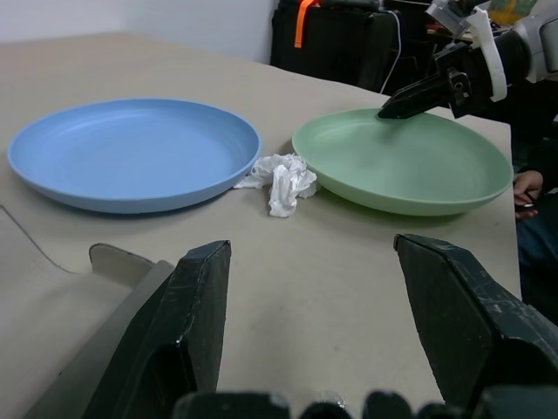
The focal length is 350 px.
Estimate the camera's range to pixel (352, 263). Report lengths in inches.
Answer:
approximately 8.8 inches
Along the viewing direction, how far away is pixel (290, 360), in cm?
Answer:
approximately 16.3 centimetres
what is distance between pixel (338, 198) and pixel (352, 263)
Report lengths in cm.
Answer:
approximately 7.4 centimetres
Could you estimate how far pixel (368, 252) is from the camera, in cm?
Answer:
approximately 23.4 centimetres
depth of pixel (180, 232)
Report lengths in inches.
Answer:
approximately 9.0 inches
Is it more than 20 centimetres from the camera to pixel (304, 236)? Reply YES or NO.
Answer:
YES
